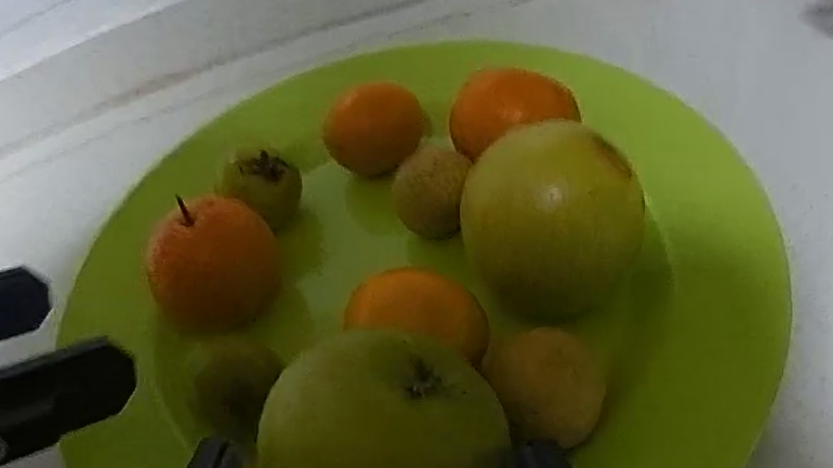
To fit around the green apple at pixel (551, 210), the fingers should spread 46 mm.
The distance separating the green plate at pixel (695, 337) and the green apple at pixel (551, 210) is roughly 49 mm.
The camera's distance to the green plate comes out to 152 mm.
